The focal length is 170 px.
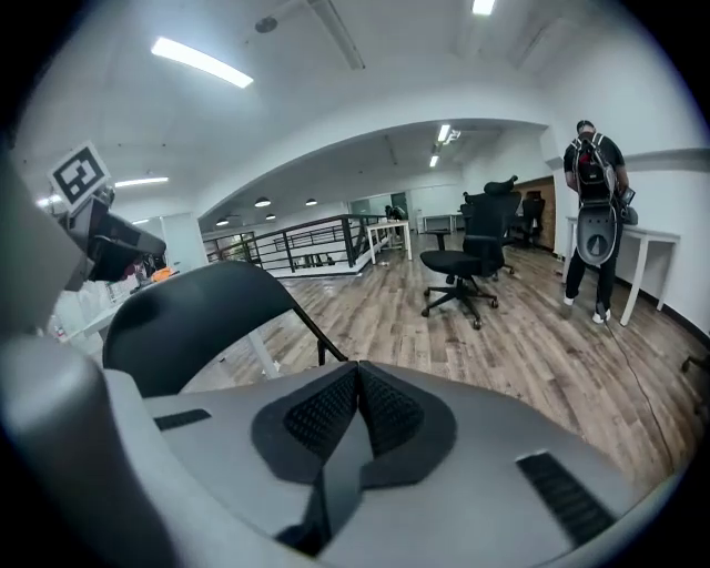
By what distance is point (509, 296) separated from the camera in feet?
4.144

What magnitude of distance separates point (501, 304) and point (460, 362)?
836mm

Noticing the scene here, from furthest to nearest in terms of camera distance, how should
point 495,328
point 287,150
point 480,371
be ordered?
1. point 287,150
2. point 495,328
3. point 480,371

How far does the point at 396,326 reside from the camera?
126.8 cm

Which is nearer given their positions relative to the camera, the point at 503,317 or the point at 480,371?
the point at 480,371

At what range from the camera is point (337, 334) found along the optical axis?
131.2 cm

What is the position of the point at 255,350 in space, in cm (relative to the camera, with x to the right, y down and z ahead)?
(-48.1, 33.7, 70.4)

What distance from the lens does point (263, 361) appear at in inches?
28.83

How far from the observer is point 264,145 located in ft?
8.630

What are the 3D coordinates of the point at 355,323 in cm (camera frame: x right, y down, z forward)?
(0.2, 37.5, 142.6)

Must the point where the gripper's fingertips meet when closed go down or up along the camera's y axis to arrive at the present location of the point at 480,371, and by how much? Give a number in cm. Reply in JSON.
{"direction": "down", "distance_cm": 43.1}

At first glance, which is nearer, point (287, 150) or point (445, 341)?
point (445, 341)

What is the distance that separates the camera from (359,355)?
40.97 inches

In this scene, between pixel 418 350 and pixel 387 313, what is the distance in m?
0.535

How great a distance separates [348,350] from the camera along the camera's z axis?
3.646ft

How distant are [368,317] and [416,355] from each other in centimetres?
60.3

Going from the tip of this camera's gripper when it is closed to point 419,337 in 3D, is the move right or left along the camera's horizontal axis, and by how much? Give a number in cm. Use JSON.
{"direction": "right", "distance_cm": 45.7}

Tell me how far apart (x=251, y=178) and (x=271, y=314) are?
4.143m

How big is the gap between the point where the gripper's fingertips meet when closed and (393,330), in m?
1.213

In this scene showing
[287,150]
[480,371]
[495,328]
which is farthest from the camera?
[287,150]

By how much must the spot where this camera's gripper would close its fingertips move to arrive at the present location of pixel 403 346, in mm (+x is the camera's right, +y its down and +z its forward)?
(324, 386, 934)

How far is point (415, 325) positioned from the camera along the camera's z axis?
122.6 centimetres

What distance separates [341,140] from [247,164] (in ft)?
7.574

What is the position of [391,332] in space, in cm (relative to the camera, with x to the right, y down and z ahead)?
(27.0, 39.3, 121.7)

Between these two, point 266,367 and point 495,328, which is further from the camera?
point 495,328

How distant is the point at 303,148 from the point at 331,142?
560 mm

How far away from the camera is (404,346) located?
103.8 centimetres
